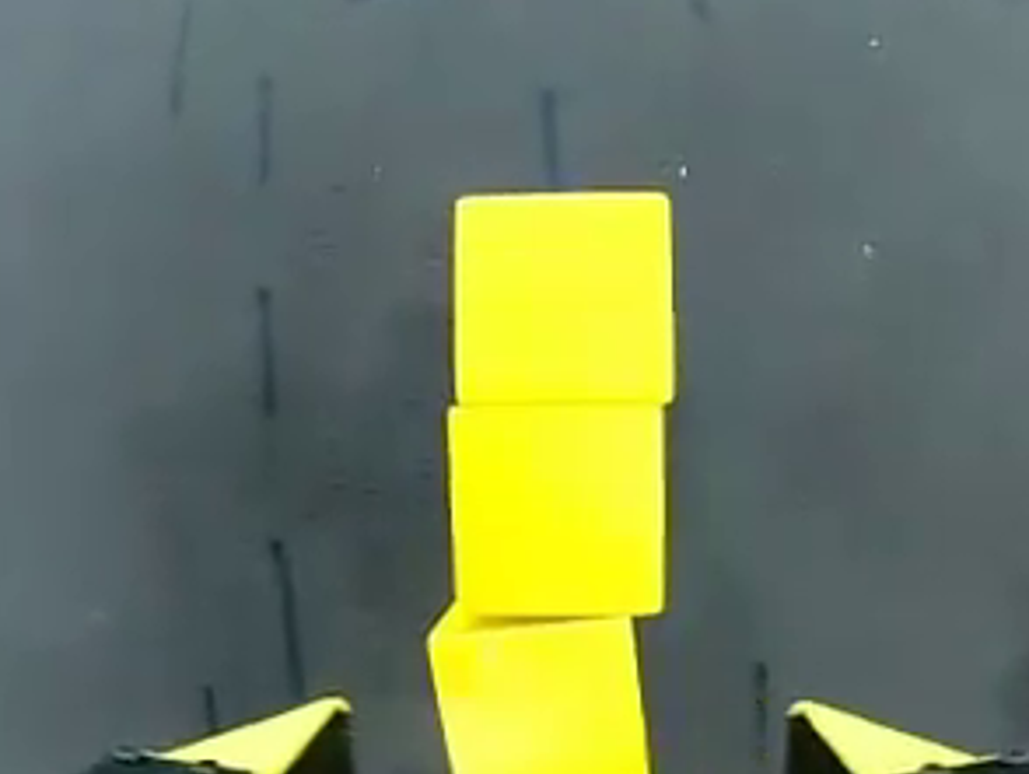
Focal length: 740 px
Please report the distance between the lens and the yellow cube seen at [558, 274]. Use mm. 102 mm
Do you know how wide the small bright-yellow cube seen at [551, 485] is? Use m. 0.029 m
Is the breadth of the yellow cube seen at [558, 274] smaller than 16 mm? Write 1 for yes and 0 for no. 0
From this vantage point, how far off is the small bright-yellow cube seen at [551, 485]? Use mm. 102 mm
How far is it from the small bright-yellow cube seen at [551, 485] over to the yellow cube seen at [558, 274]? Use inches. 1.2 in
